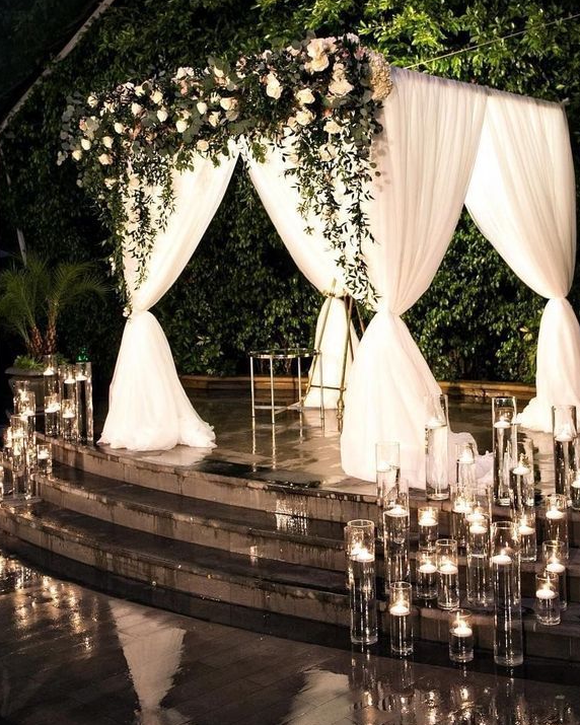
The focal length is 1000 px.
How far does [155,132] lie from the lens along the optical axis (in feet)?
20.8

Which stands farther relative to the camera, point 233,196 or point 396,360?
point 233,196

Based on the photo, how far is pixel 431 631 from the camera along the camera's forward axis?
4235 mm

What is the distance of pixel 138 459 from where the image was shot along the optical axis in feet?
21.2

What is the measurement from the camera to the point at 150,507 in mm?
5784

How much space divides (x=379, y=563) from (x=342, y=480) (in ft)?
3.35

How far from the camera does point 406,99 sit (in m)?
5.53

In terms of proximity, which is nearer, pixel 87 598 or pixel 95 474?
pixel 87 598

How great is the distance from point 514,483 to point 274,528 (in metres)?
1.27

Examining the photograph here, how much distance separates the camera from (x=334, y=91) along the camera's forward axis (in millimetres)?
5221

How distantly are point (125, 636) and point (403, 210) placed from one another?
108 inches

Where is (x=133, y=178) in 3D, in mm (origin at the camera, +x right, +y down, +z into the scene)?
(-1073, -1257, 6834)

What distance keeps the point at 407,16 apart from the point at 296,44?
137 inches

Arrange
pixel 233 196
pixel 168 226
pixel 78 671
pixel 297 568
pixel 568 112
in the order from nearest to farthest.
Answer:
pixel 78 671, pixel 297 568, pixel 168 226, pixel 568 112, pixel 233 196

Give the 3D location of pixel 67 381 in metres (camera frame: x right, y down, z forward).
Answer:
(-1.64, 0.14, 7.39)

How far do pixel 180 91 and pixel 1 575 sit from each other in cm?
299

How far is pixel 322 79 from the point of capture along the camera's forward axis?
211 inches

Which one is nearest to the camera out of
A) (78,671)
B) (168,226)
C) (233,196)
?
(78,671)

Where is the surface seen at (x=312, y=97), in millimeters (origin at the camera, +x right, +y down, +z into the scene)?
(121, -1409, 5307)

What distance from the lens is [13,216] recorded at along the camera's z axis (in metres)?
11.1

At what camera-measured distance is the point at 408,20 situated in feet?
27.9

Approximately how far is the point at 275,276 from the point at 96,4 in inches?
125
